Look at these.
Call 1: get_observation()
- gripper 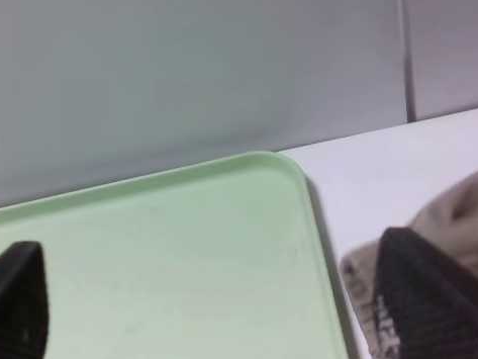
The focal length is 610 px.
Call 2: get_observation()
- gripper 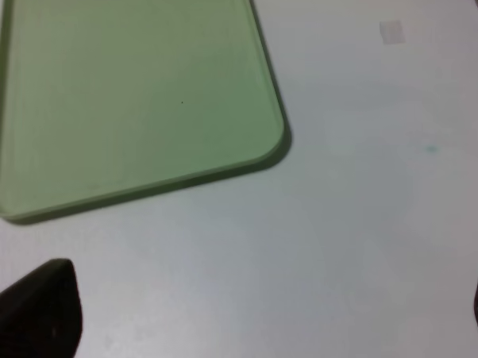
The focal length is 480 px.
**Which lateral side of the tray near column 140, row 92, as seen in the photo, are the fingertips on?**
Right

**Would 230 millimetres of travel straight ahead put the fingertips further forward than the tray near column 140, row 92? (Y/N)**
N

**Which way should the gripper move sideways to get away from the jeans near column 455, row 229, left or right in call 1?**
Left

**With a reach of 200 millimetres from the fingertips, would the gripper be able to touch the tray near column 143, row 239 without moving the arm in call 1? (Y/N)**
N

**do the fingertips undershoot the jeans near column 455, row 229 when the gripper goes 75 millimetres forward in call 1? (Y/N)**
Y

